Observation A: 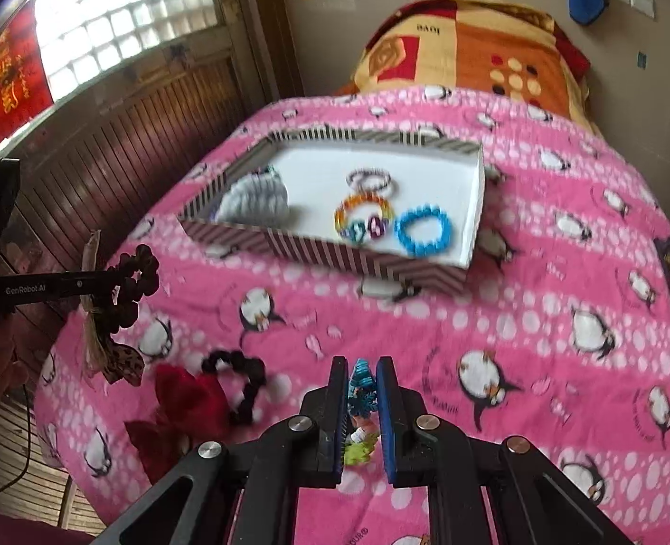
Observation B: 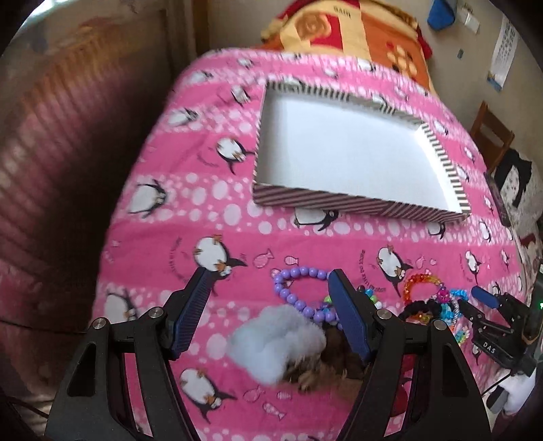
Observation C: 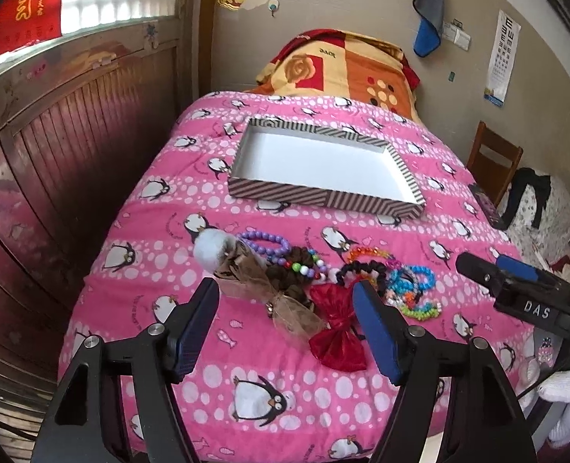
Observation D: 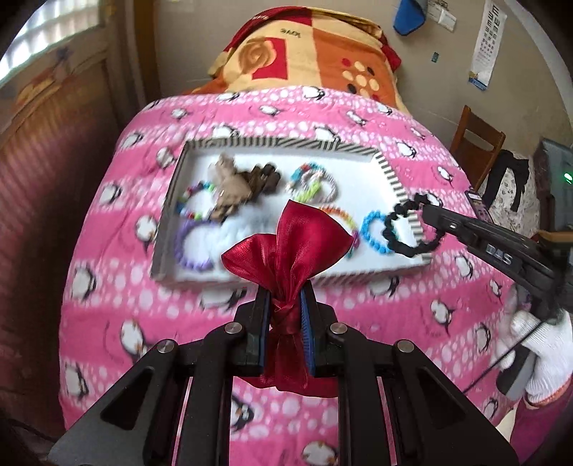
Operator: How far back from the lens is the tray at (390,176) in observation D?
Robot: 32.2cm.
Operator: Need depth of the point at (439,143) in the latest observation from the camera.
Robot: 47.0cm.
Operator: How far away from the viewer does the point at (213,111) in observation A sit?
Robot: 62.4cm.
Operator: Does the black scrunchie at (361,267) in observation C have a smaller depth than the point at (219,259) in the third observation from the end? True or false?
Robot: False.
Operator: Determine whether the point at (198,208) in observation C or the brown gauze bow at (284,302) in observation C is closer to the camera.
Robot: The brown gauze bow at (284,302) in observation C.
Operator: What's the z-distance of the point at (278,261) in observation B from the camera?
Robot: 19.8cm.
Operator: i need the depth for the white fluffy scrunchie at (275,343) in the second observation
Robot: 10.4cm.
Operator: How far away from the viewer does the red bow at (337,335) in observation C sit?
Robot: 22.0cm.
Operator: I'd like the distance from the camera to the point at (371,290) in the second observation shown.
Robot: 18.4cm.
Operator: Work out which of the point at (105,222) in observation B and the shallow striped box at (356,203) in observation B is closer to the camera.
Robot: The shallow striped box at (356,203) in observation B.
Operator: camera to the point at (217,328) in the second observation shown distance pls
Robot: 16.4cm.
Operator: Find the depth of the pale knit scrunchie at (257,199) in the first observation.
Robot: 29.4cm.
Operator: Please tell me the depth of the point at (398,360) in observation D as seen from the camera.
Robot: 5.9cm.
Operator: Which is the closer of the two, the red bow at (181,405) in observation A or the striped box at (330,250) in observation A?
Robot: The red bow.
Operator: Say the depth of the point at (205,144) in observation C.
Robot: 43.5cm.
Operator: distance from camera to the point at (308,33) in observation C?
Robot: 62.3cm.
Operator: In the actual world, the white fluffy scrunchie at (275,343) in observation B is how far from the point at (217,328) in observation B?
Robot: 8.2cm.
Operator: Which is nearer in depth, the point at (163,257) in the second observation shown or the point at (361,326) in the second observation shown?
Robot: The point at (361,326) in the second observation shown.
